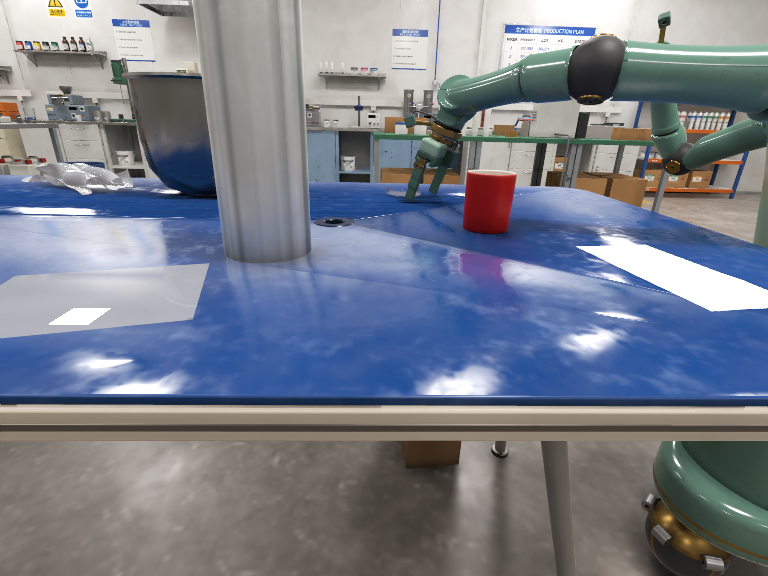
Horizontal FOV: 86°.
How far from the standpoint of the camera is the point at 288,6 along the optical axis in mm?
435

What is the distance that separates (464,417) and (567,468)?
61.9cm

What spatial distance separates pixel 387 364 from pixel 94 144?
6.742 m

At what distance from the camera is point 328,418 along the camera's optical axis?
27.0 cm

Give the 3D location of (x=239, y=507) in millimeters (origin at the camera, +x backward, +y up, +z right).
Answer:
(-1075, -577, -380)

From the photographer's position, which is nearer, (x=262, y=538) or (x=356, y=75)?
(x=262, y=538)

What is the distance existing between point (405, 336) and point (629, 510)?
1.131 meters

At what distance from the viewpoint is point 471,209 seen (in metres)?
0.667

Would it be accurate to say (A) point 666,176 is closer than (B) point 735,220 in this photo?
Yes

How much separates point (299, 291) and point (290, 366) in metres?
0.143

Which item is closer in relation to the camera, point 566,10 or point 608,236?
point 608,236

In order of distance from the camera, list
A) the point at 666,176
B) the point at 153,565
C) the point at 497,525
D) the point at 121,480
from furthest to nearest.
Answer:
the point at 666,176, the point at 121,480, the point at 497,525, the point at 153,565

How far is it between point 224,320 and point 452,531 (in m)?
0.935

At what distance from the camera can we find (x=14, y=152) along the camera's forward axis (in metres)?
5.545

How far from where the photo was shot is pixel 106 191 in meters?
0.964

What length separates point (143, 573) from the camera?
914 mm

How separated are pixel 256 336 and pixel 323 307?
0.076m

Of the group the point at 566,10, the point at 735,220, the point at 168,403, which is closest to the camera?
the point at 168,403

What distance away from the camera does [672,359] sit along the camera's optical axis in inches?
12.67

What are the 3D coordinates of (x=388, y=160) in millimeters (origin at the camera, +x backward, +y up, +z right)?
(-5642, 1759, 62)

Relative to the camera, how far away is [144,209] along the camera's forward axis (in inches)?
31.06

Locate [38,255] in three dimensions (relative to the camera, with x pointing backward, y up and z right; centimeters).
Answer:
(-51.9, 4.1, -43.8)

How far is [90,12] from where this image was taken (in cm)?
548.9
